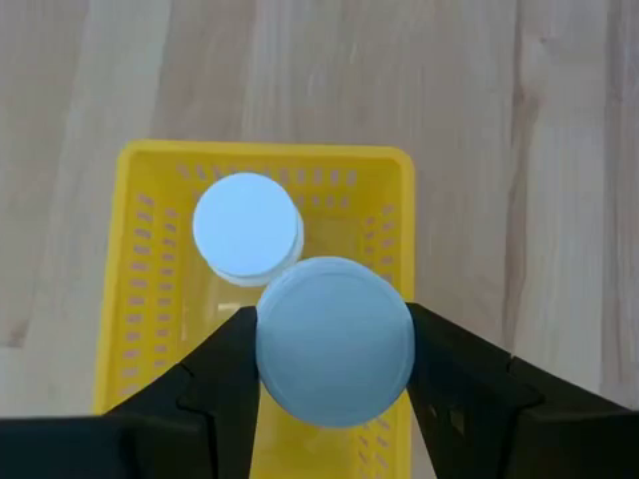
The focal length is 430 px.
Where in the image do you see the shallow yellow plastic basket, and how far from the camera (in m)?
(388, 200), 0.176 m

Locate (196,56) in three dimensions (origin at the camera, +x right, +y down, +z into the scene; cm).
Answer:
(-6.7, -9.9, 23.0)

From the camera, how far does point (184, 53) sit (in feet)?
0.753

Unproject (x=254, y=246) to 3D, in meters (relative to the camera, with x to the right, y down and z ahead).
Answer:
(-0.021, 0.002, 0.141)

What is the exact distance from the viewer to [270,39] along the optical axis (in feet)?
0.765

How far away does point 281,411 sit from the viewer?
0.660 ft

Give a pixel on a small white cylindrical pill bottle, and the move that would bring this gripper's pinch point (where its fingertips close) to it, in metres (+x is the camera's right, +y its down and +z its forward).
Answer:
[334,338], offset (0.002, 0.001, -0.019)

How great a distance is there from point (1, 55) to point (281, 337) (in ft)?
0.814

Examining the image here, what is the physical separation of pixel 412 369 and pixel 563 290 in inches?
6.29

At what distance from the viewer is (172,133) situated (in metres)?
0.222

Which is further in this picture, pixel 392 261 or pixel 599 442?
pixel 392 261

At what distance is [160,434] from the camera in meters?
0.042

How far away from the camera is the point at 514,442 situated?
0.200 feet

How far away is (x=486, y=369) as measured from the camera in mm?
71

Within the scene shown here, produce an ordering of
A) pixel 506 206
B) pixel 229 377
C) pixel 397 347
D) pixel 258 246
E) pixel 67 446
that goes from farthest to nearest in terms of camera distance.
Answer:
pixel 506 206, pixel 258 246, pixel 397 347, pixel 229 377, pixel 67 446

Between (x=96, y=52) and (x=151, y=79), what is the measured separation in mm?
35

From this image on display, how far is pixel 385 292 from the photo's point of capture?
93 mm

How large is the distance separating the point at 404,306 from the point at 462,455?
3.0cm

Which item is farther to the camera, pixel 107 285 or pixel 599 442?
pixel 107 285
